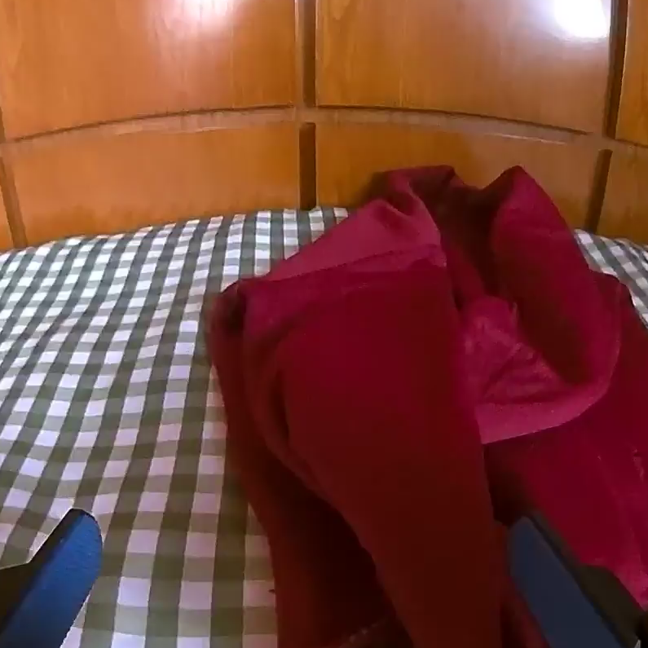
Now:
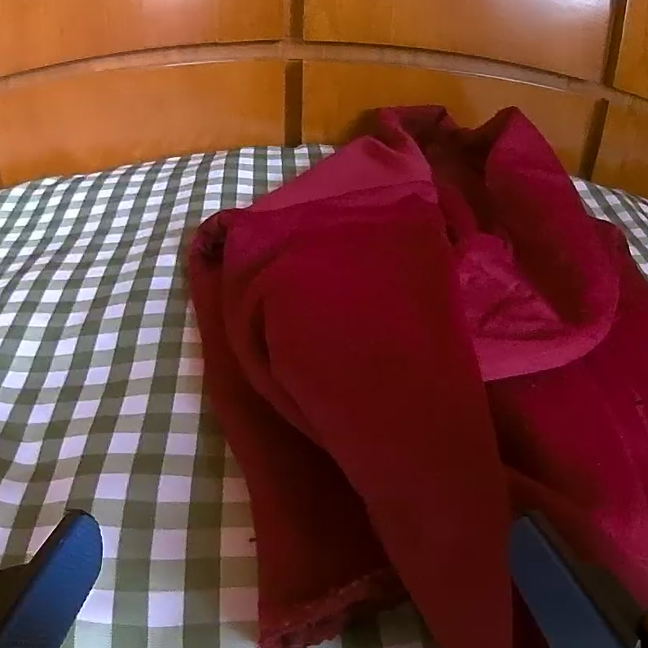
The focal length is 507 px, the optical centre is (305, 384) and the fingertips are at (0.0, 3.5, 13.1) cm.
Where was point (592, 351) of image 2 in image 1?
[590, 408]
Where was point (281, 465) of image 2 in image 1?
[298, 525]
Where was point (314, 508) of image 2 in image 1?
[327, 563]
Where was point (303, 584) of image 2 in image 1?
[318, 631]
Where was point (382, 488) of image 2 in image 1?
[386, 548]
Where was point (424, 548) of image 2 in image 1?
[423, 601]
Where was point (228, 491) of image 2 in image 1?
[250, 547]
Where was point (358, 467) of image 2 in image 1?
[365, 529]
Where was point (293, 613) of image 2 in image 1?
out of view
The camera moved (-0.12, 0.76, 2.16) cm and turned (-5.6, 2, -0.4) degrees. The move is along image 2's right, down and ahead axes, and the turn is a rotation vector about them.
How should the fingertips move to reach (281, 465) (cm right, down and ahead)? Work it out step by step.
Same point in image 1: (298, 525)
Lens distortion: small
Without the rotation = (298, 525) rotated by (5.6, -2, 0.4) degrees = (280, 473)
Disparity in y = 473 - 465 = 8 px, too small to triangulate
Estimated depth ~ 21.0 cm
Right of the camera = (x - centre x) * depth / focal length = (281 - 305) * 21.0 / 507 = -1.0 cm
Down from the camera = (y - centre y) * depth / focal length = (465 - 384) * 21.0 / 507 = 3.4 cm
From the fingertips = (right, down, depth) - fingertips = (-1.0, 3.4, 21.0) - (0.0, 3.5, 13.1) = (-1.0, -0.1, 7.9) cm
Is that point where the fingertips would close? no
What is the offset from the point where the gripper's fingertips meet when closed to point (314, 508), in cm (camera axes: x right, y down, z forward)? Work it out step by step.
Same point in image 1: (327, 563)
Lens distortion: small
Without the rotation = (327, 563) rotated by (5.6, -2, 0.4) degrees = (308, 509)
Disparity in x = 308 - 314 = -6 px, too small to triangulate
Estimated depth ~ 19.5 cm
Right of the camera = (x - centre x) * depth / focal length = (314 - 305) * 19.5 / 507 = 0.3 cm
Down from the camera = (y - centre y) * depth / focal length = (508 - 384) * 19.5 / 507 = 4.8 cm
From the fingertips = (right, down, depth) - fingertips = (0.3, 4.8, 19.5) - (0.0, 3.5, 13.1) = (0.3, 1.3, 6.4) cm
Is that point where the fingertips would close? no
